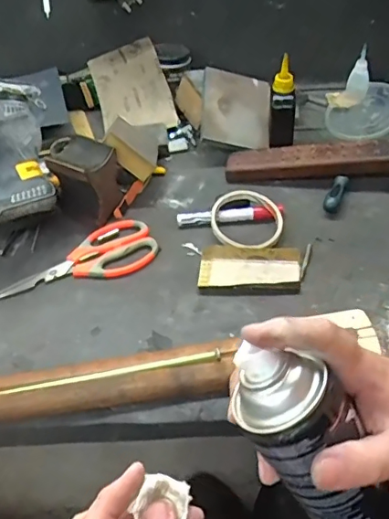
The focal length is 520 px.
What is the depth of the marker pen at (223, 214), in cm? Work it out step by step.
Edge pixels: (176, 220), (284, 211)
True span parallel to the image plane ≈ 13.4 cm
Span in pixels = √((284 − 176)² + (220 − 211)²) = 108 px
Depth = focal length × true span / span in pixels = 520 × 13.4 / 108 = 64.5 cm
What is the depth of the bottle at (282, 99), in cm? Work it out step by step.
Edge pixels: (284, 53), (281, 147)
True span parallel to the image plane ≈ 12.4 cm
Span in pixels = √((284 − 281)² + (147 − 53)²) = 94 px
Depth = focal length × true span / span in pixels = 520 × 12.4 / 94 = 68.6 cm
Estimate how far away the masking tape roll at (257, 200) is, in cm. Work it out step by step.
Edge pixels: (210, 219), (283, 219)
True span parallel to the image plane ≈ 8.8 cm
Span in pixels = 283 − 210 = 73 px
Depth = focal length × true span / span in pixels = 520 × 8.8 / 73 = 62.7 cm
